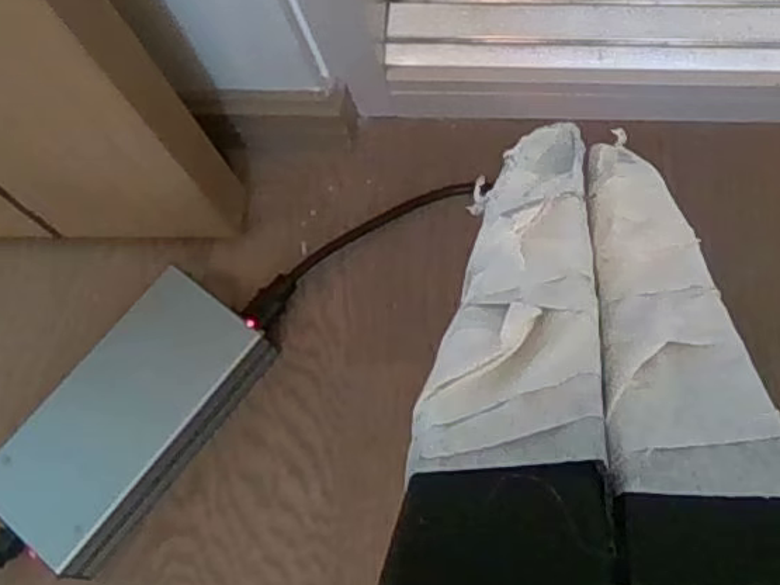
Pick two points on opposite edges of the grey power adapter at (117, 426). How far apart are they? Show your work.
Real size ~ 11.3 cm
Edges: (62, 380), (176, 476)
Apparent size = sqrt((176 - 62)**2 + (476 - 380)**2) = 149 px
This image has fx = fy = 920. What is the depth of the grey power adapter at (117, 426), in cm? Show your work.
Distance = focal length * real size / apparent size = 920 * 11.3 / 149 = 69.8 cm
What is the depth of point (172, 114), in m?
0.619
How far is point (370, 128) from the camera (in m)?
0.822
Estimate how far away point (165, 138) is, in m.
0.607
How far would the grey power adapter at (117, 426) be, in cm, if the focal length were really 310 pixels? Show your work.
Distance = focal length * real size / apparent size = 310 * 11.3 / 149 = 23.5 cm
